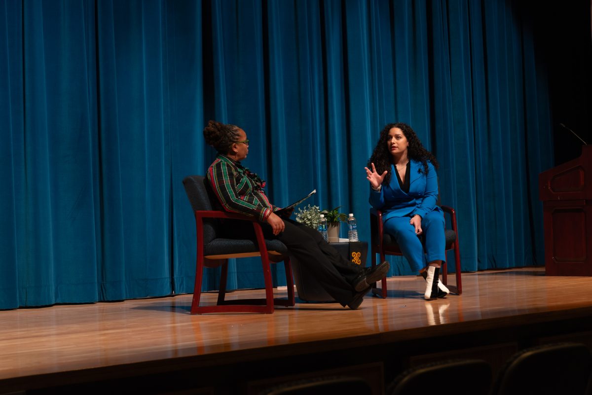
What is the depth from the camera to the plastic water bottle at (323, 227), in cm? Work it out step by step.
Edges: (322, 213), (324, 239)
Actual size across the view ≈ 16.6 cm
Apparent size = √((324 - 322)² + (239 - 213)²) = 26 px
Focal length ≈ 1330 px
Distance from the camera = focal length × actual size / apparent size = 1330 × 16.6 / 26 = 849.2 cm
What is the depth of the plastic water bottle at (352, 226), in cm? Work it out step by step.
Edges: (350, 213), (353, 241)
Actual size across the view ≈ 18.9 cm
Apparent size = √((353 - 350)² + (241 - 213)²) = 28 px
Distance from the camera = focal length × actual size / apparent size = 1330 × 18.9 / 28 = 897.7 cm
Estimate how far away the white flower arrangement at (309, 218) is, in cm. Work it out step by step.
Edges: (295, 216), (319, 216)
Actual size across the view ≈ 15.2 cm
Apparent size = 319 - 295 = 24 px
Distance from the camera = focal length × actual size / apparent size = 1330 × 15.2 / 24 = 842.3 cm
